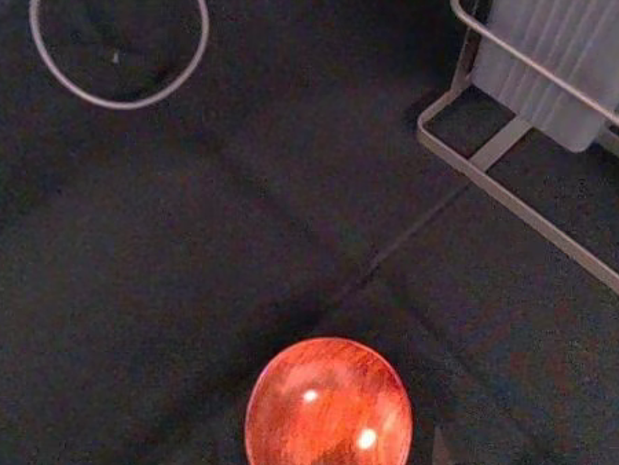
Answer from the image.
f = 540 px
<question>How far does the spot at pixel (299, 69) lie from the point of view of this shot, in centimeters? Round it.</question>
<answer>about 30 cm</answer>
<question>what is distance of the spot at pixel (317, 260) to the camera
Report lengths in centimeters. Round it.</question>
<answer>about 25 cm</answer>
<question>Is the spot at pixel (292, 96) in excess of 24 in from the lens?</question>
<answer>no</answer>
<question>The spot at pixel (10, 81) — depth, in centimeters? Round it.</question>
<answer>about 31 cm</answer>
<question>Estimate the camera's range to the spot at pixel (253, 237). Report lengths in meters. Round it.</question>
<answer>about 0.26 m</answer>
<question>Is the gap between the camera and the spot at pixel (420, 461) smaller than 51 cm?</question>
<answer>yes</answer>
